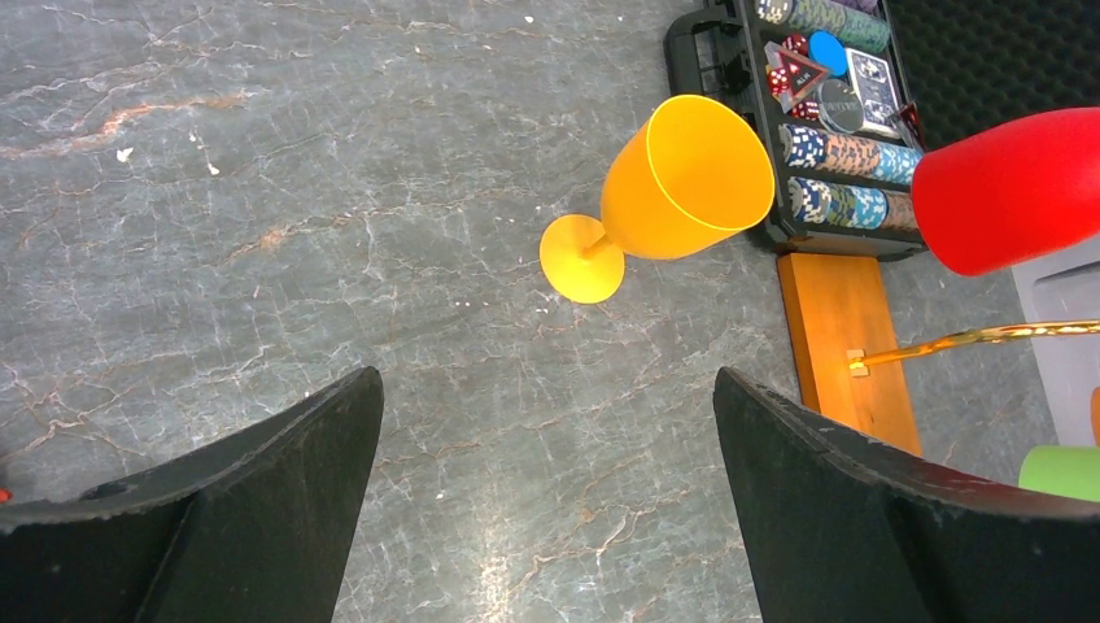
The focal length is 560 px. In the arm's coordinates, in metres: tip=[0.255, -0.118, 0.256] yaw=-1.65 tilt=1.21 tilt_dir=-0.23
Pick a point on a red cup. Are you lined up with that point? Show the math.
Red cup: pixel (1005, 187)
Spot straight below the gripper: (410, 444)
Offset right in the picture: about 0.276 m
Offset up in the picture: about 0.128 m
Picture right, in the arm's axes = (cos(yaw), sin(yaw)) = (cos(-1.65), sin(-1.65)) = (-0.079, -0.997)
Picture up, in the arm's axes = (-sin(yaw), cos(yaw)) = (0.997, -0.079)
Move = offset right * picture right + offset up * picture up = 0.276 * (-0.079, -0.997) + 0.128 * (0.997, -0.079) = (0.106, -0.285) m
Goal = tip + move = (0.255, -0.118) + (0.106, -0.285) = (0.361, -0.403) m
Distance to move = sqrt(0.106^2 + (-0.285)^2) = 0.304 m
Lined up (within 0.02 m)? 0.304 >= 0.02, so no
